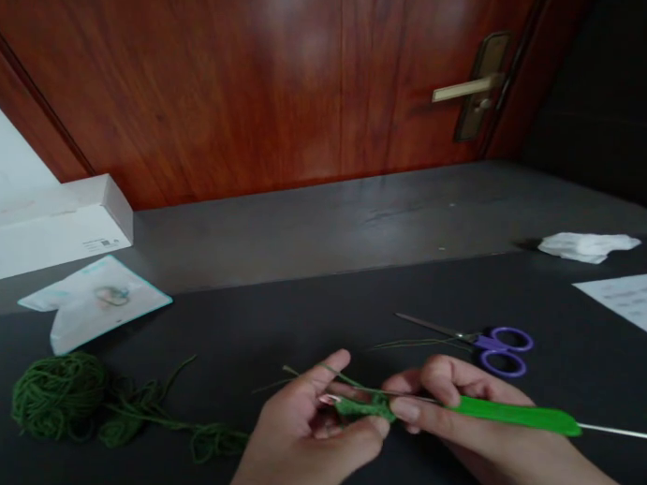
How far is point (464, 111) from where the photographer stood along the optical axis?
0.73m

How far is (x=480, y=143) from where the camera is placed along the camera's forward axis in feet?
2.60

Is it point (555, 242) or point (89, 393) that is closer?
point (89, 393)

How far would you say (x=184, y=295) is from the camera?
0.40m

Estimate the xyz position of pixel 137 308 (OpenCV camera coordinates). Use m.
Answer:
(-0.257, 0.123, 0.363)

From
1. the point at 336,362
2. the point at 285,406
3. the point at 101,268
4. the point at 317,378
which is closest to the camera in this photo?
the point at 285,406

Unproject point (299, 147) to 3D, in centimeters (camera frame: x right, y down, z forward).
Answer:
(-6.0, -28.8, 69.7)

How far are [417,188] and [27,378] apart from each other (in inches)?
29.86

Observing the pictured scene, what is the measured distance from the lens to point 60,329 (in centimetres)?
31.7

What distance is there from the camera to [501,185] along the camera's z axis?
2.250 feet

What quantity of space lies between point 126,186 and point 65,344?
53.2 cm

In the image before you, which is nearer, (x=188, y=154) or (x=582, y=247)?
(x=582, y=247)

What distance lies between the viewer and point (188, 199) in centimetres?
73.0

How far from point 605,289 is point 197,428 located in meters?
0.48

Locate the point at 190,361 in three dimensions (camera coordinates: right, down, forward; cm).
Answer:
(-14.5, 17.5, 29.6)

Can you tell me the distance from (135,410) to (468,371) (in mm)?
287

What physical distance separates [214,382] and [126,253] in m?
0.40

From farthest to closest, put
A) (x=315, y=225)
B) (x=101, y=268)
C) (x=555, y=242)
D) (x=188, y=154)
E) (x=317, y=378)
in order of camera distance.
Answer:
(x=188, y=154) > (x=315, y=225) > (x=555, y=242) > (x=101, y=268) > (x=317, y=378)

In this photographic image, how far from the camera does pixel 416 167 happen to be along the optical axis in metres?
0.83

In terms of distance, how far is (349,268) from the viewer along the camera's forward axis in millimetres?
454

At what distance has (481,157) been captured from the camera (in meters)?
0.83

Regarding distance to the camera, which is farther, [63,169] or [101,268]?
[63,169]

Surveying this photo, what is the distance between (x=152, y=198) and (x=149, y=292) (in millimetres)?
441
